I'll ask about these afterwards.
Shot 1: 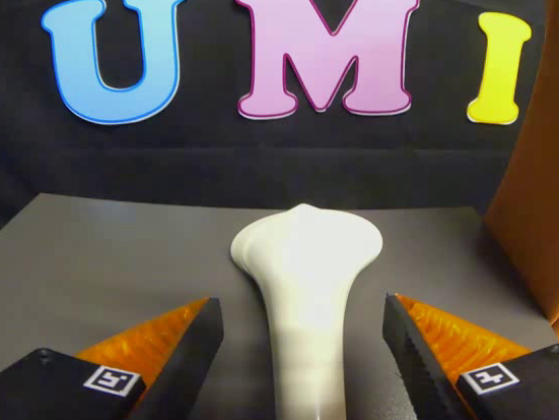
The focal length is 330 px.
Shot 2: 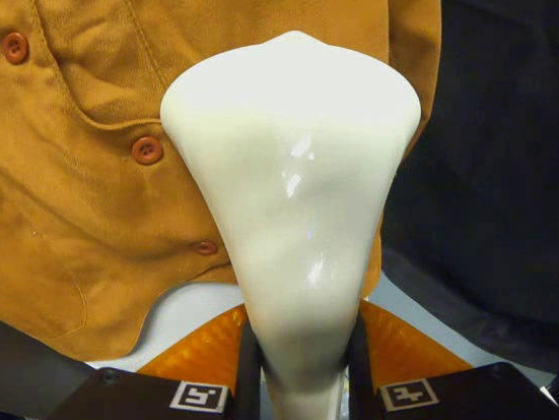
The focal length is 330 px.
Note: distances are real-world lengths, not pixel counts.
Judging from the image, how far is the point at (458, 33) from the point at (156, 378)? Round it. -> about 0.62 m
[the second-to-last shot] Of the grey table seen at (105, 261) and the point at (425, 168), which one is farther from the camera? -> the point at (425, 168)
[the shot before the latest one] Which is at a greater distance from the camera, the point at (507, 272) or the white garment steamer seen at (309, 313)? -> the point at (507, 272)
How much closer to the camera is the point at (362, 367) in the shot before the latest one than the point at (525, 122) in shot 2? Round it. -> 0.22 m
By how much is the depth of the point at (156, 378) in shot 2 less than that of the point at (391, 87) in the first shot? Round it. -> 0.58 m
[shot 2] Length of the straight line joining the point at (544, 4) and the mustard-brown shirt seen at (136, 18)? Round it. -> about 0.52 m
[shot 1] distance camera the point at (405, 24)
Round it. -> about 0.57 m
